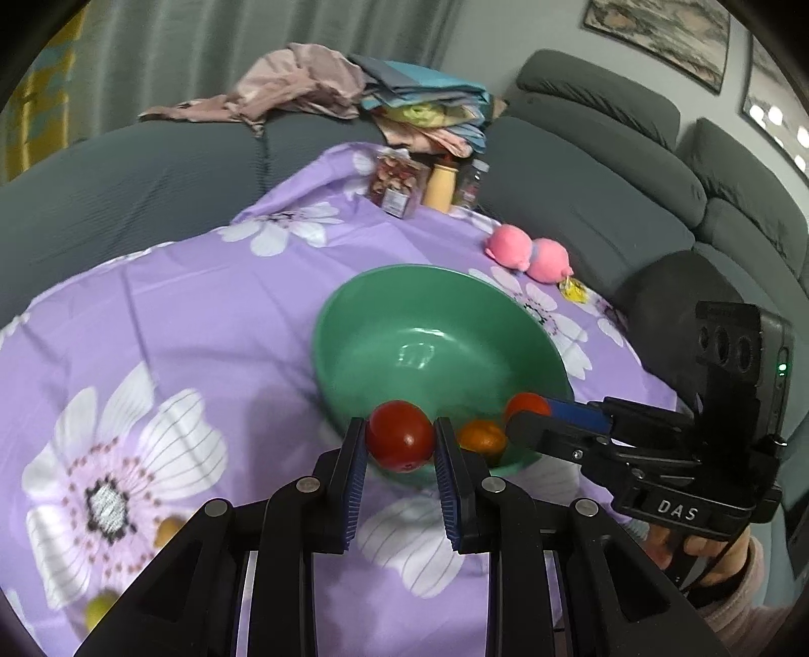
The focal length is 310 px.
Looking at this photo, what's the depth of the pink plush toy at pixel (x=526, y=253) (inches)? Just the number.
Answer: 21.3
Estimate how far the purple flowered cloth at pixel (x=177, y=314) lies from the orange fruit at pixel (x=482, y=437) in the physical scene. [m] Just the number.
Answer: 0.332
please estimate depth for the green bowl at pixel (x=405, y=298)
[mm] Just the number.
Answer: 303
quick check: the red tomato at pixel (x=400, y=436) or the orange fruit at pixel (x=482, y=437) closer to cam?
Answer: red tomato
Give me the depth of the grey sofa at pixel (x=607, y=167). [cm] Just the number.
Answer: 61.6
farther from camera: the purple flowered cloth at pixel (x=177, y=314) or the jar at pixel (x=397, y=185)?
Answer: jar
